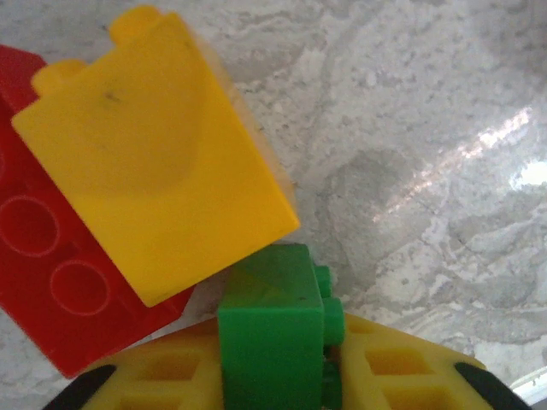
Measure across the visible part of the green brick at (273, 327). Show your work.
True span ≈ 2.6 cm
Endpoints: (219, 327), (344, 327)
Apparent span = 344 - 219 = 125 px
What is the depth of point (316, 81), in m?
0.080
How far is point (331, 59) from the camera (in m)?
0.078
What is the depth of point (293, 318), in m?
0.061
